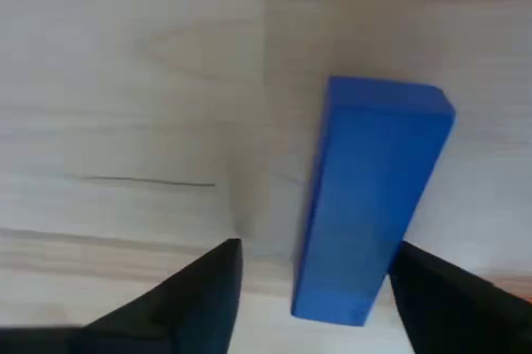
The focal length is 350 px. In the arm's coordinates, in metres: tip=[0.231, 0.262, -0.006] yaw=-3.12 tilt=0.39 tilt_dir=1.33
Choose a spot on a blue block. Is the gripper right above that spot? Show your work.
Blue block: pixel (372, 199)
Going straight down, the gripper lands at: (319, 249)
Offset right in the picture ≈ 0.009 m
Offset up in the picture ≈ 0.037 m
Picture right, in the arm's axes = (cos(yaw), sin(yaw)) = (cos(-3.12), sin(-3.12)) = (-1.000, -0.022)
Picture up, in the arm's axes = (-sin(yaw), cos(yaw)) = (0.022, -1.000)
Move = offset right * picture right + offset up * picture up = 0.009 * (-1.000, -0.022) + 0.037 * (0.022, -1.000) = (-0.008, -0.037) m
Goal = tip + move = (0.231, 0.262) + (-0.008, -0.037) = (0.223, 0.225) m
Length of the move = sqrt((-0.008)^2 + (-0.037)^2) = 0.038 m
Lined up (within 0.02 m)? 0.038 >= 0.02, so no
